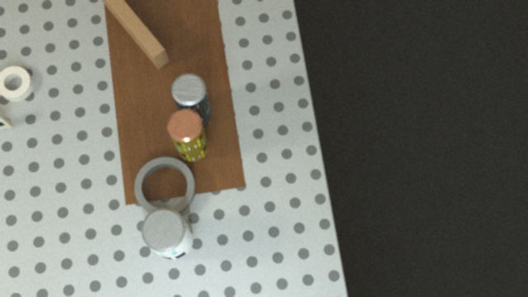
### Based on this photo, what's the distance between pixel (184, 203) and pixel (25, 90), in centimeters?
~34.4 cm

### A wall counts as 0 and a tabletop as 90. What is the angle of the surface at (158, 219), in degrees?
~90°

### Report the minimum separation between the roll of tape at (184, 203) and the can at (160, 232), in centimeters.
~0.5 cm

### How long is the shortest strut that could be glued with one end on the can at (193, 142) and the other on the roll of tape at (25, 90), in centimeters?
~27.6 cm

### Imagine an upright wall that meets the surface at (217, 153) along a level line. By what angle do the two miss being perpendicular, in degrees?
~0°

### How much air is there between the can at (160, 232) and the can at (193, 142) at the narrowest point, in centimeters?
~10.1 cm

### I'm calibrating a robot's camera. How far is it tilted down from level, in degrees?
~75°

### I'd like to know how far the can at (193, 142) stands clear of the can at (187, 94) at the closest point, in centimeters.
~0.5 cm

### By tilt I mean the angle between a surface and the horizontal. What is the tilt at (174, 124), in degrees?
~1°

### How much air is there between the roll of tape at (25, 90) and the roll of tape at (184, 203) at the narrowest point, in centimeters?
~24.8 cm

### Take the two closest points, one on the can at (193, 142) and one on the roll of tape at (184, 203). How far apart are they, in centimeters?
~0.9 cm

